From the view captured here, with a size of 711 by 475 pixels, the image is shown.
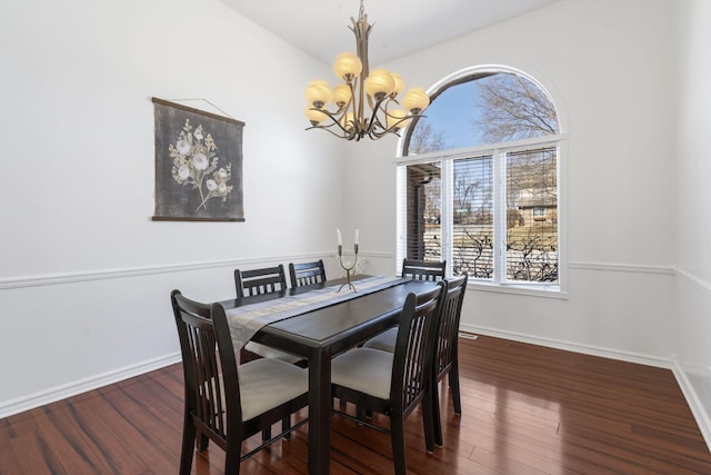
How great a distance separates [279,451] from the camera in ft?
6.03

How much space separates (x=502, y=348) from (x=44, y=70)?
4.31 meters

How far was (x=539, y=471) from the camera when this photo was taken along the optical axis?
168cm

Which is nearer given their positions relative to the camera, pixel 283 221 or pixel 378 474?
pixel 378 474

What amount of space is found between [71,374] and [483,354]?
10.9 feet

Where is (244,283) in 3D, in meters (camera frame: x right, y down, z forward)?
(-0.79, 0.32, 2.40)

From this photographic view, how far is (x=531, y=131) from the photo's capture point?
3.52 meters

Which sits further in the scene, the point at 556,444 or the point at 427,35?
the point at 427,35

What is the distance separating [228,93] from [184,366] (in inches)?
109

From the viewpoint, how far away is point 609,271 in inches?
121

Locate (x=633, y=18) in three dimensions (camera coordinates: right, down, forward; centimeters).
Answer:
(241, -189, 293)

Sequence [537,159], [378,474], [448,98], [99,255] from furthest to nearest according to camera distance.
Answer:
[448,98]
[537,159]
[99,255]
[378,474]

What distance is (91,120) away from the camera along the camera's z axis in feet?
8.20

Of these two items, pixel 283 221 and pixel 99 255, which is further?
pixel 283 221

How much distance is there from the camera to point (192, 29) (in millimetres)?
3098

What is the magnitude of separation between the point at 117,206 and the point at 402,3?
10.4 feet

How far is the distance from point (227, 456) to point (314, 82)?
2.10m

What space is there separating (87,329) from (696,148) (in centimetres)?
440

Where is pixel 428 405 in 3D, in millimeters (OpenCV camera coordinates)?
(387, 893, 1799)

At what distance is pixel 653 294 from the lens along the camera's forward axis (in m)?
2.90

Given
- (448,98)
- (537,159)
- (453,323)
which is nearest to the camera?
(453,323)

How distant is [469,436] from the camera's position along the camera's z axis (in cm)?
196

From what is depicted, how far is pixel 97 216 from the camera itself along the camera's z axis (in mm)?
2531
